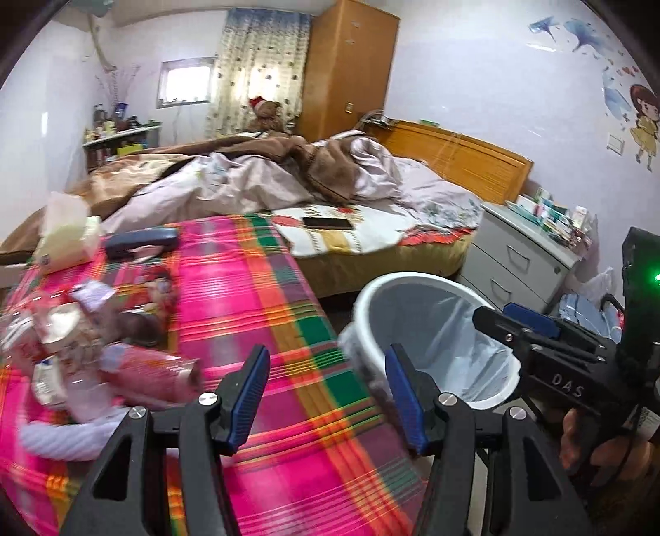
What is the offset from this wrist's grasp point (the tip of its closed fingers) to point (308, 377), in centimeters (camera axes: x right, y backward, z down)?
(-1.6, -9.3, 5.0)

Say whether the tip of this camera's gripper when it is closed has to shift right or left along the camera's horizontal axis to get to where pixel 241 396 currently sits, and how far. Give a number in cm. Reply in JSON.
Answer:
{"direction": "left", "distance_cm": 3.0}

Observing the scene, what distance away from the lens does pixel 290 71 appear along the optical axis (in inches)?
72.48

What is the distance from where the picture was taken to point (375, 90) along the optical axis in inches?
64.97

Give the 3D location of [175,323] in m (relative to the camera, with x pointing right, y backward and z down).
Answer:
(-0.165, -0.241, 0.043)

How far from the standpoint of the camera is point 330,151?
3.181ft

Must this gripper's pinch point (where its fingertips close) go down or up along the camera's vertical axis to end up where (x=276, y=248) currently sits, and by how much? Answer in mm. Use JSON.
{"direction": "up", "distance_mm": 93}

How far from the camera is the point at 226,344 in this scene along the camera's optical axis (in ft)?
0.773

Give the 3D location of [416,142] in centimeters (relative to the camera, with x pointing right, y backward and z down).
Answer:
(59.2, -141.6, -94.5)

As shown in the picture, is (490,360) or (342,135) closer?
(490,360)

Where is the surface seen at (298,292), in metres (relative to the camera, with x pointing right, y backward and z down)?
(-0.035, -0.318, 0.009)

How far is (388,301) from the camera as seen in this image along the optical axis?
0.369 m

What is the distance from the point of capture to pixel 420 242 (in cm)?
79.6

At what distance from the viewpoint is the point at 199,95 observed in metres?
1.760

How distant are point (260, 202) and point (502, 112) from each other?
1332 millimetres

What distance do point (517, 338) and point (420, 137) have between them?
1678mm

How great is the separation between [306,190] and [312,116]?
149.4 centimetres

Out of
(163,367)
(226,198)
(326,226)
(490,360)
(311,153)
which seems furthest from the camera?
(311,153)

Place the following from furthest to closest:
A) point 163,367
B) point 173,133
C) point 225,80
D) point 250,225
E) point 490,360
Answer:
point 173,133, point 225,80, point 250,225, point 490,360, point 163,367

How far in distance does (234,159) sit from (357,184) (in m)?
0.488

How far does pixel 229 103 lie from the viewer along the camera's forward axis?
1869 millimetres

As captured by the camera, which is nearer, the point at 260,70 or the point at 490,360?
the point at 490,360

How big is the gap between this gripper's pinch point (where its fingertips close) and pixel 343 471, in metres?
0.110

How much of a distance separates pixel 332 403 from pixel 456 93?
1.783m

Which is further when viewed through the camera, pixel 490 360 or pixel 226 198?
pixel 226 198

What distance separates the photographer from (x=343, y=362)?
243 millimetres

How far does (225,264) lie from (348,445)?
0.918 feet
